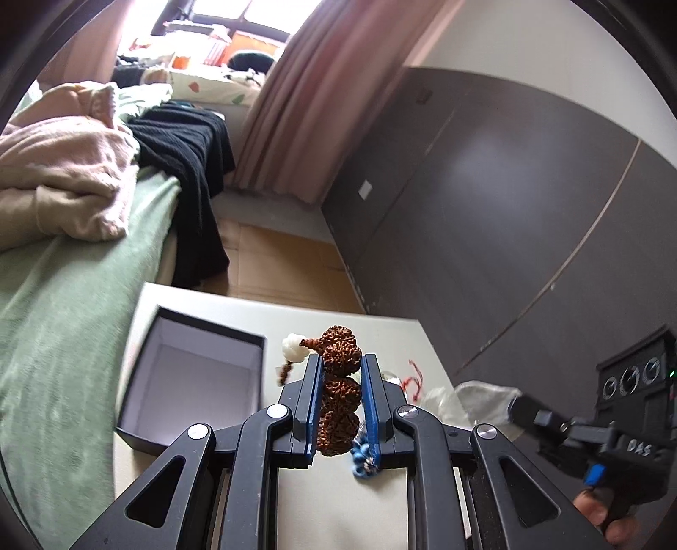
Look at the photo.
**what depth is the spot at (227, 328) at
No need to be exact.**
0.20 m

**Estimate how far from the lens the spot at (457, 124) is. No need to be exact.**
0.78 m

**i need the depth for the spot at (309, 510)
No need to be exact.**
0.16 m

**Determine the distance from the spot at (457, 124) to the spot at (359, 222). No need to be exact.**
0.68 m

